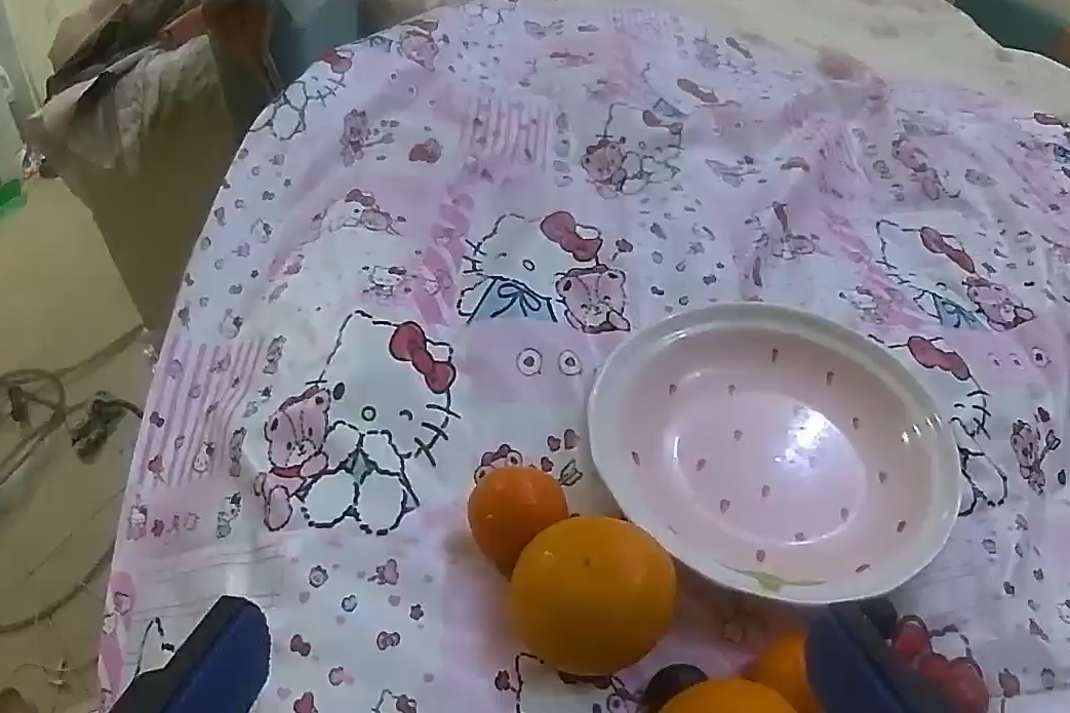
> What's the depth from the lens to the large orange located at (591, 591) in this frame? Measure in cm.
About 22.3 centimeters.
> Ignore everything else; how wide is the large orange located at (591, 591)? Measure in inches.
I'd say 2.5 inches.
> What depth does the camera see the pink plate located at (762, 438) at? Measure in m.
About 0.331 meters.
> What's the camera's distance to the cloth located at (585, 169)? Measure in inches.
About 20.6 inches.
